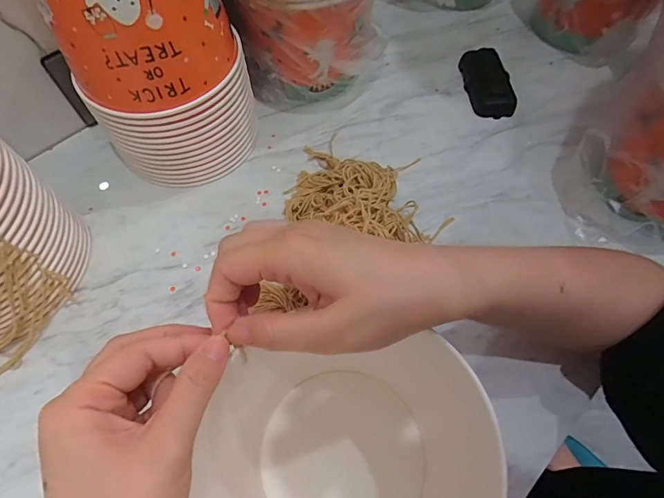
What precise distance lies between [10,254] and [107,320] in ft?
0.33

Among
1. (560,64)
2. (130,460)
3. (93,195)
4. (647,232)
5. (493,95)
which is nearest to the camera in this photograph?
(130,460)

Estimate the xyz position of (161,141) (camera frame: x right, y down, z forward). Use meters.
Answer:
(-0.168, -0.105, 0.399)

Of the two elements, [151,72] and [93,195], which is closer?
[151,72]

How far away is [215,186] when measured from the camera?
1.512ft

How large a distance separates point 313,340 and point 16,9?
438 millimetres

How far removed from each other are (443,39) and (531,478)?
0.54 m

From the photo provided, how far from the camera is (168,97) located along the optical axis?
36.1cm

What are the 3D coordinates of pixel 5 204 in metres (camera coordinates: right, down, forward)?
(-0.252, -0.035, 0.313)

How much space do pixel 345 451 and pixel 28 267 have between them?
303mm

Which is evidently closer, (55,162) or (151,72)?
(151,72)

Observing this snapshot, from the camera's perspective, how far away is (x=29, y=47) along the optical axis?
16.16 inches

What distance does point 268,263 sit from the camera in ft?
0.67

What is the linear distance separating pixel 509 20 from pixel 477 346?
20.51 inches

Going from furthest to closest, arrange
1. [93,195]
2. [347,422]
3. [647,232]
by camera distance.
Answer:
[93,195] > [647,232] > [347,422]

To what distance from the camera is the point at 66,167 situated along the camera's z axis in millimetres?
476

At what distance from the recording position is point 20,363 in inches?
14.56

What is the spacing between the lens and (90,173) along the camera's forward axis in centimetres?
47.5

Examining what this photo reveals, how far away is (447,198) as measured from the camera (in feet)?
1.48

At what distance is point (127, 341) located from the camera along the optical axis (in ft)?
0.76

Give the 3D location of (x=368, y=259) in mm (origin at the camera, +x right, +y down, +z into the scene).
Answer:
(18, 5, 200)

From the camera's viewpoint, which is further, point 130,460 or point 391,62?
point 391,62

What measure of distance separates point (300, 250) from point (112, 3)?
24.7 cm
